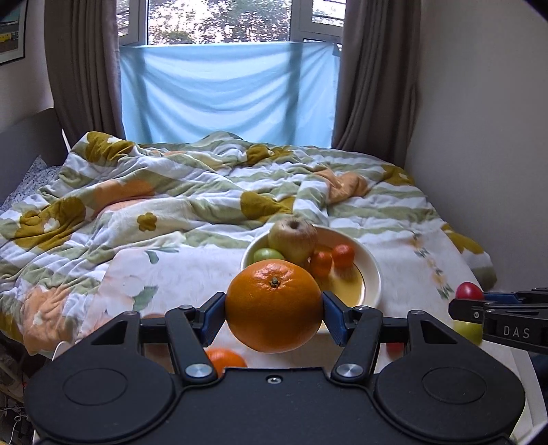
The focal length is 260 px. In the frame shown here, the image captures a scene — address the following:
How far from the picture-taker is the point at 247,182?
3.186ft

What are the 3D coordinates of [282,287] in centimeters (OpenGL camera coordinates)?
(0.4, -2.4, -12.7)

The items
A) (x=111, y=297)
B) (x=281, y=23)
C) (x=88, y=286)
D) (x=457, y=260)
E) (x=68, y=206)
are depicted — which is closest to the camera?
(x=111, y=297)

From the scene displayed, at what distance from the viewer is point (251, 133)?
1438 millimetres

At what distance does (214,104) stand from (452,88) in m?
1.27

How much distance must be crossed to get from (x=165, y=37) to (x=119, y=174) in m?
0.94

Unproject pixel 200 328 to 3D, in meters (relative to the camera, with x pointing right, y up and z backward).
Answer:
(-0.031, -0.038, -0.101)

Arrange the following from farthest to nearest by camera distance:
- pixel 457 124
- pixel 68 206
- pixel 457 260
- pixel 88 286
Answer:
pixel 457 124
pixel 68 206
pixel 88 286
pixel 457 260

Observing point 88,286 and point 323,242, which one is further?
point 88,286

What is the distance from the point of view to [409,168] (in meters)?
1.26

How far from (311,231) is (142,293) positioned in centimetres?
26.0

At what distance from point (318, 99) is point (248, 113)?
1.399ft

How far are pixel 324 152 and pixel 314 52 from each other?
0.62m

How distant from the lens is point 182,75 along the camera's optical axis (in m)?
1.18

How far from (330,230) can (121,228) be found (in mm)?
605

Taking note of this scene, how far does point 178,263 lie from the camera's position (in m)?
0.38

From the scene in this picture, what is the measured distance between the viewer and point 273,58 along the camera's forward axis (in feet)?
3.82

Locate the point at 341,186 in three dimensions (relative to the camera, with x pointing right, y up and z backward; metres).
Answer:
(0.254, 0.201, -0.926)

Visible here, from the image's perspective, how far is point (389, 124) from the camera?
1.26m

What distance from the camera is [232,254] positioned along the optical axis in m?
0.41

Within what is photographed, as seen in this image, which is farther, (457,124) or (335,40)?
(335,40)

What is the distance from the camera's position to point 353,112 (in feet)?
4.06

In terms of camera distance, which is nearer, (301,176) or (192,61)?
(301,176)
